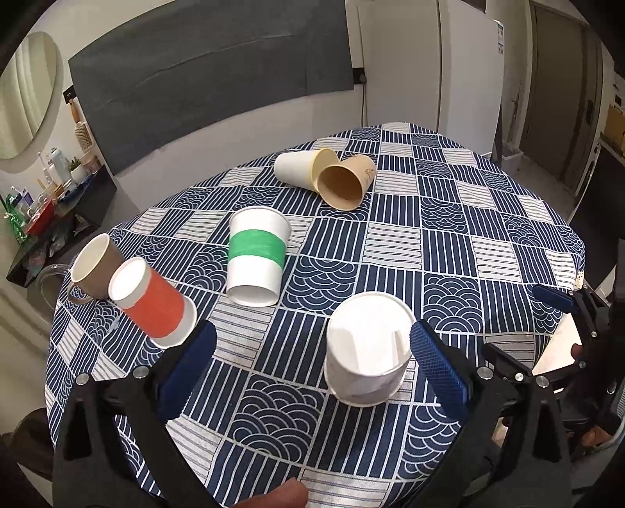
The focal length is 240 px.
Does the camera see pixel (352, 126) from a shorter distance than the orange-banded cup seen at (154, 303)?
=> no
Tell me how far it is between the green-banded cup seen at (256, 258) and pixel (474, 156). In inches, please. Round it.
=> 20
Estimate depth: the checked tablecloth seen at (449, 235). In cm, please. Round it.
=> 29
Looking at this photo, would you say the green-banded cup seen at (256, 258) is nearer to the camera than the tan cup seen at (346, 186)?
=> yes
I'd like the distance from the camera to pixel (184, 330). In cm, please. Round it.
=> 23
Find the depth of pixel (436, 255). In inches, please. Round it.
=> 11
